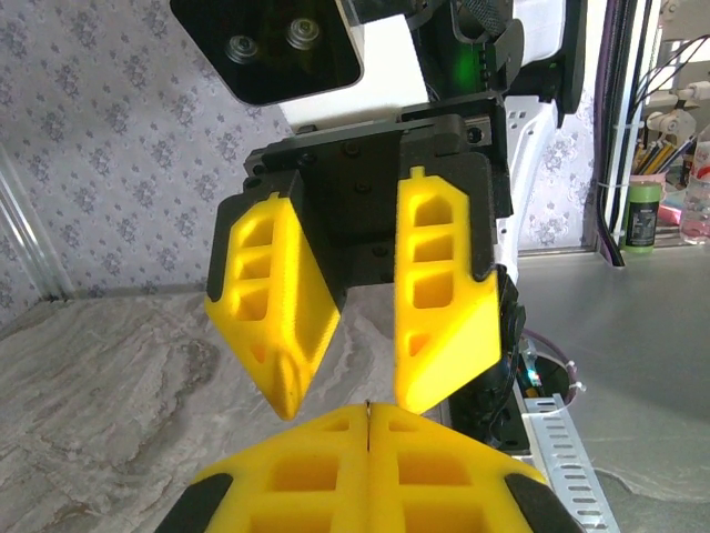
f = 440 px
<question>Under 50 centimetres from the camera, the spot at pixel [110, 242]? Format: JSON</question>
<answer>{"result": false}</answer>
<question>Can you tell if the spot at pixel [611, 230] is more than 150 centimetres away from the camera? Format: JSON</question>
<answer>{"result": false}</answer>
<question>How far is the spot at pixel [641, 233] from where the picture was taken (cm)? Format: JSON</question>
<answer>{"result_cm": 68.2}</answer>
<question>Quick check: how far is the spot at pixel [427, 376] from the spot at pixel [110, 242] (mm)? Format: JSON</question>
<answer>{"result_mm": 870}</answer>
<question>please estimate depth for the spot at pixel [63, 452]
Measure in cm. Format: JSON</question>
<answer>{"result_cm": 47.3}</answer>
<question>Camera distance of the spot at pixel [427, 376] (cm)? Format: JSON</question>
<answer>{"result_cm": 10.3}</answer>
